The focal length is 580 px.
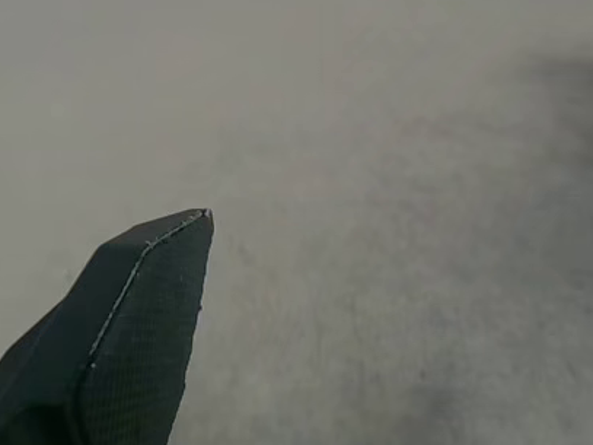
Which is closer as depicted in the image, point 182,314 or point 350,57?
point 182,314

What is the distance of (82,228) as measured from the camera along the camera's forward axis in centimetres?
20.9

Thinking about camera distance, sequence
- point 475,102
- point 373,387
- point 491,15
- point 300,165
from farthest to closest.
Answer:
point 491,15 → point 475,102 → point 300,165 → point 373,387

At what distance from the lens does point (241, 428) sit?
15.2cm

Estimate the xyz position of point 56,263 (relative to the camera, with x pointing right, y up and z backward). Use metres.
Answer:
(-0.078, -0.013, -0.196)

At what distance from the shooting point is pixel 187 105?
0.270m

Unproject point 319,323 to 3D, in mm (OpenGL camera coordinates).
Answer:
(7, -30, -176)

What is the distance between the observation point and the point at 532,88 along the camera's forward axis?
0.278m

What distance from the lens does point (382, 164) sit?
0.765 ft

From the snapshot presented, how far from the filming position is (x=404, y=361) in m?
0.166

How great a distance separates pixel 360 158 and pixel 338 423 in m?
0.116

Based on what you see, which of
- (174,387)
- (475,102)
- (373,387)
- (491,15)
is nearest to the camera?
(174,387)

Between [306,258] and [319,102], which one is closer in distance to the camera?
[306,258]

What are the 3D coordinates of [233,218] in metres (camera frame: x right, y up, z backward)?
(-0.022, 0.002, -0.211)

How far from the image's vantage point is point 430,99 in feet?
0.889

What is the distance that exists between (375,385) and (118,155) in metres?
0.144

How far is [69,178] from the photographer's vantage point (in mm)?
231

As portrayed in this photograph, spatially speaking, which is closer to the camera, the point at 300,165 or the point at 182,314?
the point at 182,314

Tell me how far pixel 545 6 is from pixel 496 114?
6.01 inches

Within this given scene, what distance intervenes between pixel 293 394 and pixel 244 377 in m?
0.015

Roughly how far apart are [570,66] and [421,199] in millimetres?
147

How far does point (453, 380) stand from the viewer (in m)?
0.161

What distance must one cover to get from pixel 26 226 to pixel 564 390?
0.182 m
